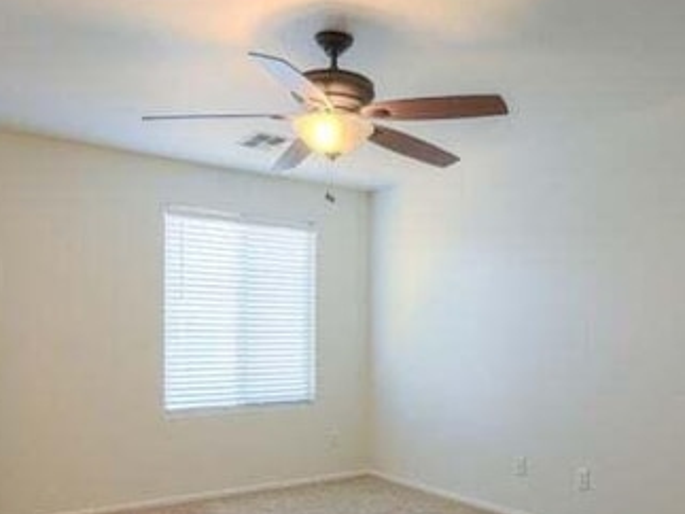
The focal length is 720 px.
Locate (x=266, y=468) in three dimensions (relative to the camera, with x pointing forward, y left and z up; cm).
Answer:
(559, 59, -165)

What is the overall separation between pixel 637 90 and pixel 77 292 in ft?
12.0

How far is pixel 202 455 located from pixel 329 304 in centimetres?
158

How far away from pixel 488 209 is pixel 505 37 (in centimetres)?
202

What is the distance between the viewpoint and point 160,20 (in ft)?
10.4

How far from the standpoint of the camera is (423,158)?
355 cm

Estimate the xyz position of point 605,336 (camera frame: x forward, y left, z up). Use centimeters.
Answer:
(408, -155, -47)

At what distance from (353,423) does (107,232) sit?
2.46 m

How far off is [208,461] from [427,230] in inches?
94.4

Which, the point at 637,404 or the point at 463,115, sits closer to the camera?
the point at 463,115

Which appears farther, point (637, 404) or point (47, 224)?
point (47, 224)

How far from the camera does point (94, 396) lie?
4970 millimetres

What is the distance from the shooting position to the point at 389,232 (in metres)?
6.05

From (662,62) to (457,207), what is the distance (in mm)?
2179

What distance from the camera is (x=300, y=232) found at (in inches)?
236

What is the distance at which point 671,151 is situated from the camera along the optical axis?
383 centimetres

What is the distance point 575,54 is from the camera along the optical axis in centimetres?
328

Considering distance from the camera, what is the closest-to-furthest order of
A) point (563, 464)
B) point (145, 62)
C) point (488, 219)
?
1. point (145, 62)
2. point (563, 464)
3. point (488, 219)

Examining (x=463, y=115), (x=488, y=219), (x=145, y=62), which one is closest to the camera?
(x=463, y=115)

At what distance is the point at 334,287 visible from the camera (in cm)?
609

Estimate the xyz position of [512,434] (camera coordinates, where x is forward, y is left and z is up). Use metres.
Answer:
(4.69, -1.15, -1.20)

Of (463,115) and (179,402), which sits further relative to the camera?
(179,402)

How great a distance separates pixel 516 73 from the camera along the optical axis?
11.6 ft
